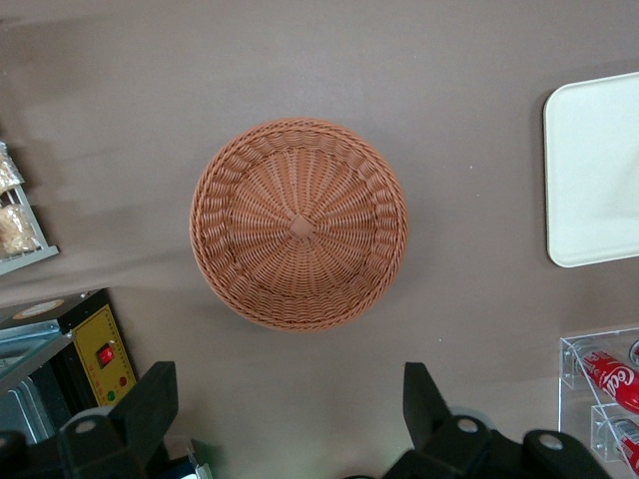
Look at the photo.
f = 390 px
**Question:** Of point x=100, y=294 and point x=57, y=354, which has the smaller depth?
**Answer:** point x=57, y=354

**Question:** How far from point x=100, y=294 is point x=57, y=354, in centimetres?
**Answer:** 11.8 centimetres

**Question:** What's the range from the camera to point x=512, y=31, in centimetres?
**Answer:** 51.8 centimetres

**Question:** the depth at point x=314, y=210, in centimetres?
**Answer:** 55.8 centimetres

